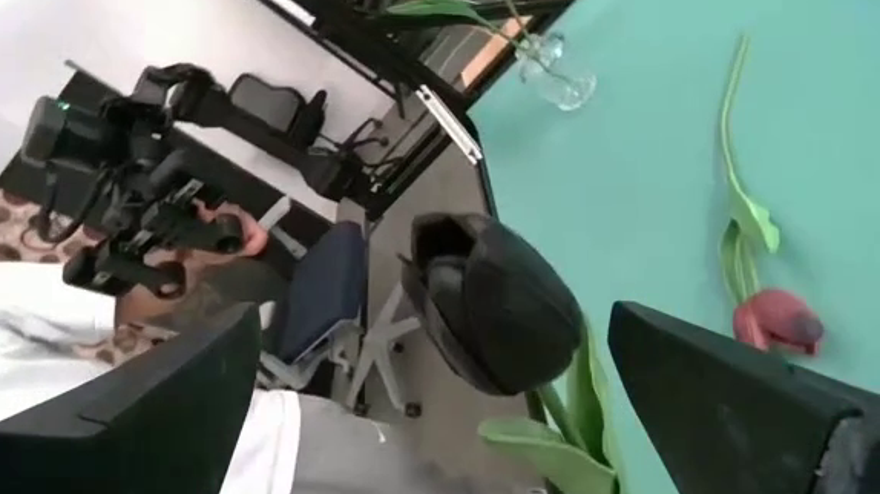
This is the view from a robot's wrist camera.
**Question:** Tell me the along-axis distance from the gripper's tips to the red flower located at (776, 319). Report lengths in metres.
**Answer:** Only counting the approach direction, the red flower located at (776, 319) is forward of the fingertip plane by 0.174 metres.

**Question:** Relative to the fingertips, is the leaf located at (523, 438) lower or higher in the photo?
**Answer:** In the photo, the leaf located at (523, 438) appears lower than the fingertips.

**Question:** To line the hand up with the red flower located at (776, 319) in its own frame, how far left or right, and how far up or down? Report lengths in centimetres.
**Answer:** To line the gripper up with the red flower located at (776, 319) in its own frame, it should move 22.3 centimetres right and 9.9 centimetres down.

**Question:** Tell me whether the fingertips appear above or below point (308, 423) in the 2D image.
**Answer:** In the 2D image, the fingertips are above point (308, 423).

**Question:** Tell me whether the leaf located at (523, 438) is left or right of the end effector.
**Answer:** The lateral correction needed for the leaf located at (523, 438) is to the right.

